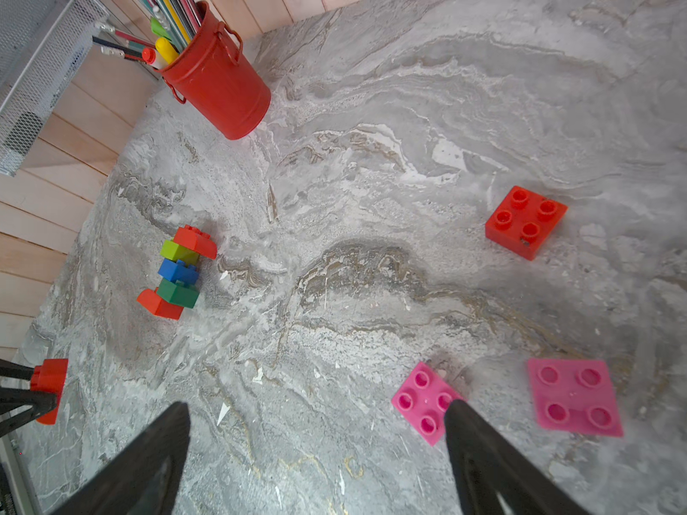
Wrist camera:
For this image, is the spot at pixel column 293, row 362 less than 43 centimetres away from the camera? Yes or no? Yes.
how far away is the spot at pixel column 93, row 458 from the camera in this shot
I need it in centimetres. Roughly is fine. About 32 centimetres.
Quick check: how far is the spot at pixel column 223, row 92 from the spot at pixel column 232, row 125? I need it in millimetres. About 44 millimetres.
